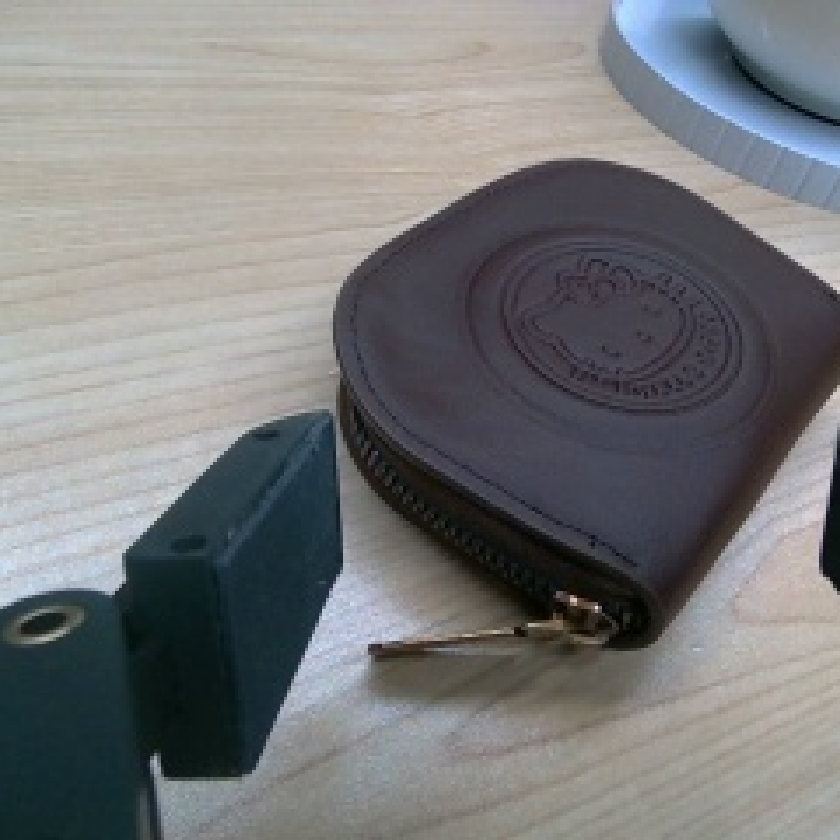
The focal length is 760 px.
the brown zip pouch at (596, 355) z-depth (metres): 0.146
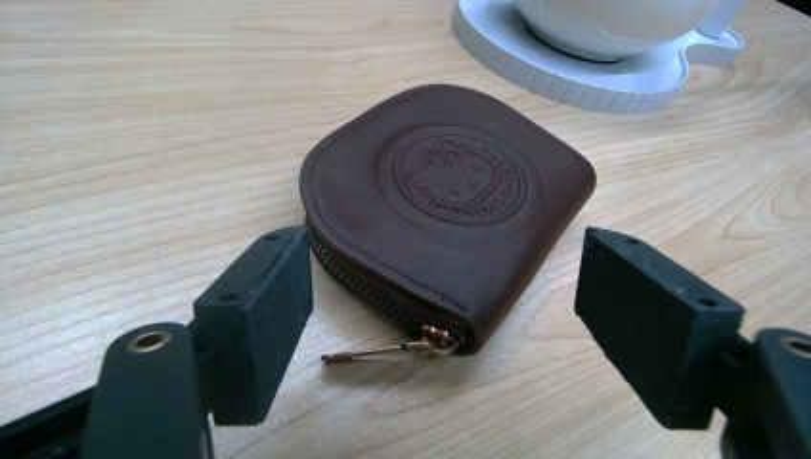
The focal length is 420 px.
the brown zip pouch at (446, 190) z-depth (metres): 0.145
